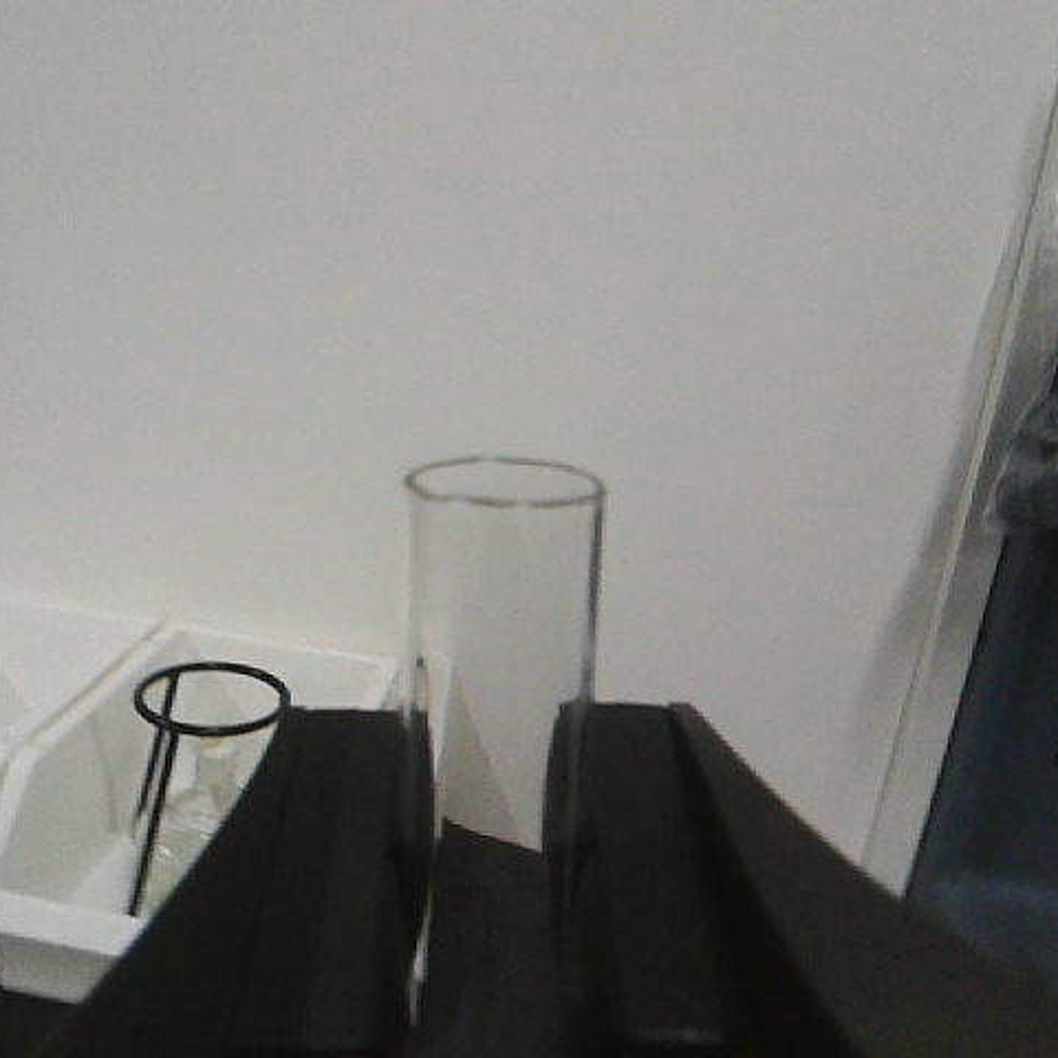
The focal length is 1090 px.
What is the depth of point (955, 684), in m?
0.64
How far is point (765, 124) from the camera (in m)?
0.59
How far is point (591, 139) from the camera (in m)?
0.61
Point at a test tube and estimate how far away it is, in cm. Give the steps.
Position in the image: (503, 638)
Edge pixels: (410, 648), (593, 658)
Apparent size = √((593 − 410)² + (658 − 648)²) = 183 px
Physical size ≈ 2.1 cm
Depth = focal length × physical size ÷ apparent size = 1090 × 2.1 ÷ 183 = 12.5 cm
